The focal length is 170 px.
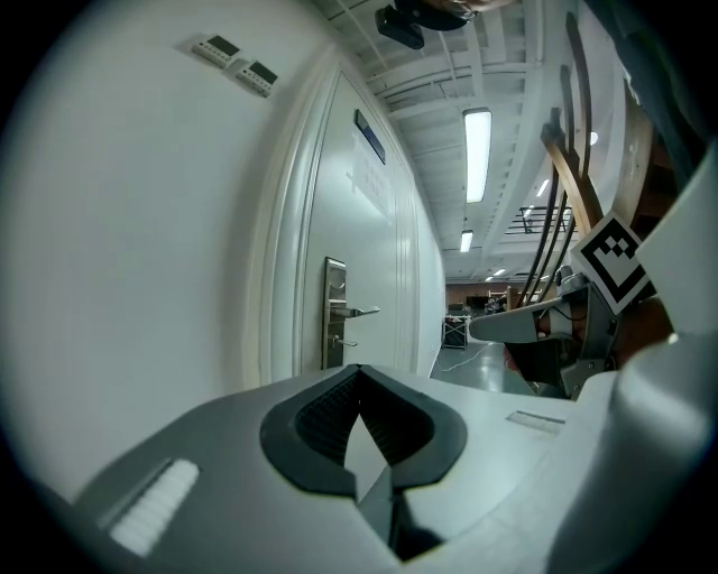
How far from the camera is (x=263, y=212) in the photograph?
0.781 feet

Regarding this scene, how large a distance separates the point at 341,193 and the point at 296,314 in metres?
0.342

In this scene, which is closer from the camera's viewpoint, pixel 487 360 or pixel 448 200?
pixel 448 200

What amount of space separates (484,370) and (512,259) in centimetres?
327.5

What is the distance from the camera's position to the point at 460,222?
2.749 m

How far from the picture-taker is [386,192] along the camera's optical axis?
730mm

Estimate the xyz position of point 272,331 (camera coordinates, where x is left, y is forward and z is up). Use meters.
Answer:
(0.142, 0.251, -0.075)

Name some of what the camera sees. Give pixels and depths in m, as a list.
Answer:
- white door [376,247]: 0.617 m

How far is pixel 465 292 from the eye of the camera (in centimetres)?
431.1

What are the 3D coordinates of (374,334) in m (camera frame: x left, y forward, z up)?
(-0.049, 0.587, -0.178)

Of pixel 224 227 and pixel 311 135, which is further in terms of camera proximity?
pixel 311 135

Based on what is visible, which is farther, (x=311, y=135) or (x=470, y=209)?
(x=470, y=209)

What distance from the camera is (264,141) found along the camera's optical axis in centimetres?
22.3

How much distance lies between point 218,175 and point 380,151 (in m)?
0.772

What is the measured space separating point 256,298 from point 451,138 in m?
1.932

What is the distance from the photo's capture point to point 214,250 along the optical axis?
0.593 feet

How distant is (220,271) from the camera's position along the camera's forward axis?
188 mm

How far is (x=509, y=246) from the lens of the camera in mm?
3296
